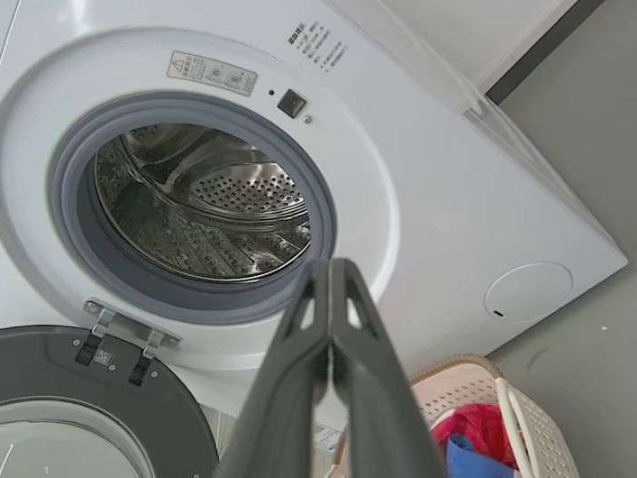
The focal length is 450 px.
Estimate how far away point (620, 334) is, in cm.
55.3
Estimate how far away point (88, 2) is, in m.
0.37
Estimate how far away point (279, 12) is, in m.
0.38
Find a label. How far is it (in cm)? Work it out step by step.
Location: (193, 68)
Endpoints: (170, 62), (254, 84)
Span in the image = sqrt((254 - 170)^2 + (84 - 62)^2) = 87 px
Real span ≈ 8.0 cm
Depth = focal length * real span / span in the image = 450 * 8.0 / 87 = 41.4 cm
